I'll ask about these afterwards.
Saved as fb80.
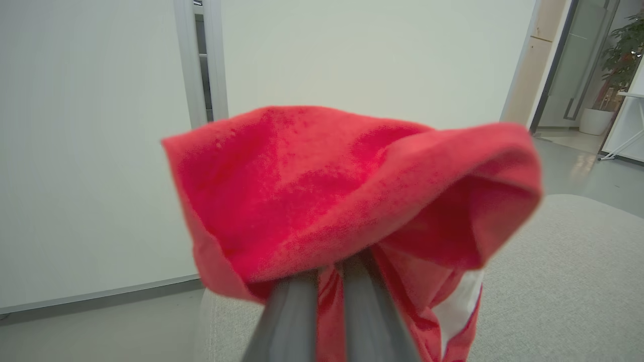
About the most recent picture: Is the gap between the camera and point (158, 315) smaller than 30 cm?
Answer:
no
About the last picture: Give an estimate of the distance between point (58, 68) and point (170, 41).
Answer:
21.4 cm
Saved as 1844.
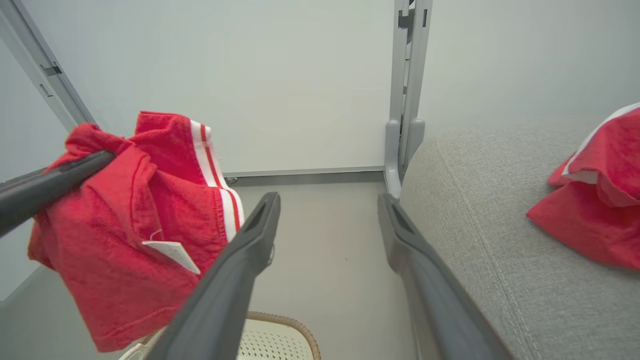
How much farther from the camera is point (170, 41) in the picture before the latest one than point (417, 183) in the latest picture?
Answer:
8.8 cm
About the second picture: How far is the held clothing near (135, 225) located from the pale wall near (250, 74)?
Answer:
60.3 cm
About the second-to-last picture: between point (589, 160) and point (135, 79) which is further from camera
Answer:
point (589, 160)
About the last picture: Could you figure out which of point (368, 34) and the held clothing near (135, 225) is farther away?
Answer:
point (368, 34)
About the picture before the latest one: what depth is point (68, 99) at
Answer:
47.1 cm
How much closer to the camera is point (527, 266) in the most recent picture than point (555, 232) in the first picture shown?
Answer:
28.1 cm
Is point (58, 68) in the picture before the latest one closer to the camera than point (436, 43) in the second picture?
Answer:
yes
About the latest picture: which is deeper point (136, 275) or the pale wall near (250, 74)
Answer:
the pale wall near (250, 74)
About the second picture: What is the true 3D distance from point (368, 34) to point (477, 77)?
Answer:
29.5 cm
